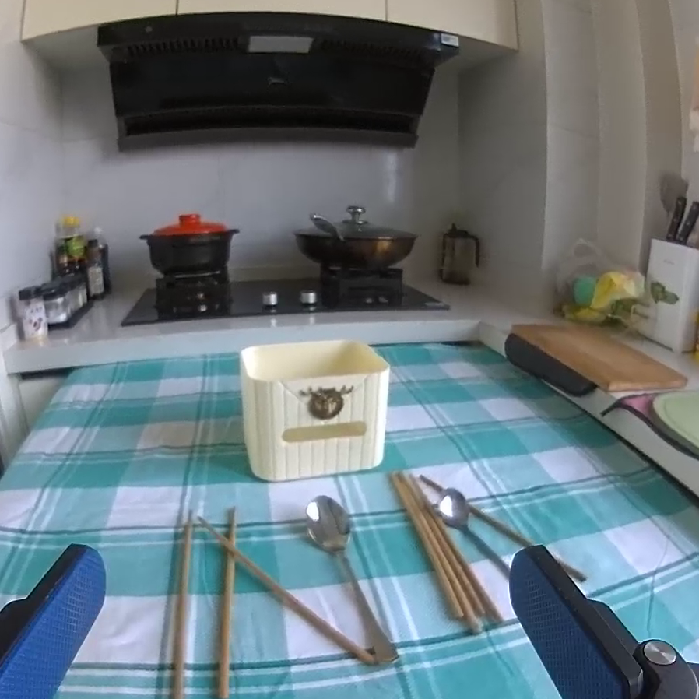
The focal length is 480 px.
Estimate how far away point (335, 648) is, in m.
0.33
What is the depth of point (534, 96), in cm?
91.5
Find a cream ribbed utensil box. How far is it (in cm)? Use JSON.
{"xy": [311, 400], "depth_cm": 50.5}
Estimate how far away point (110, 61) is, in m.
0.89
